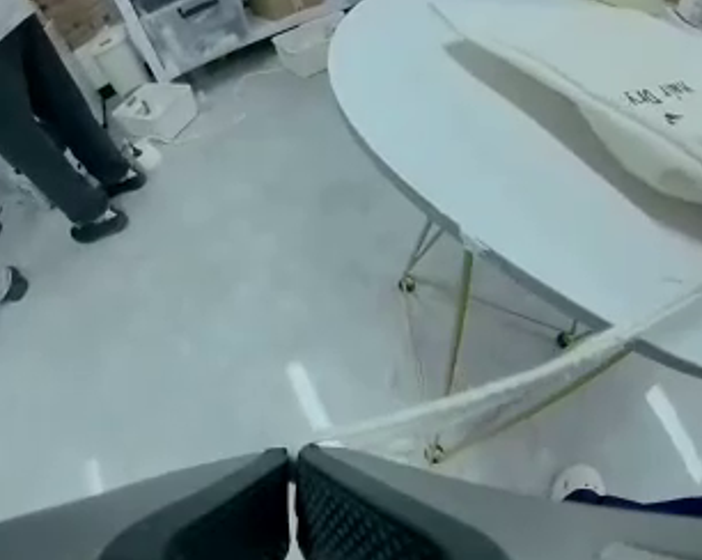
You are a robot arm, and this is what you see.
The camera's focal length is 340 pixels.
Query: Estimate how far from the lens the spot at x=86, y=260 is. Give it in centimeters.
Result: 100.3
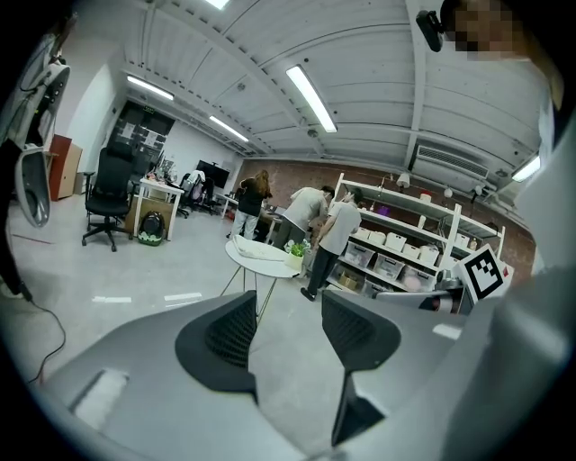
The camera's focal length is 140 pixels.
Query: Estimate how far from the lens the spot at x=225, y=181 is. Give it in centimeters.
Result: 464.6
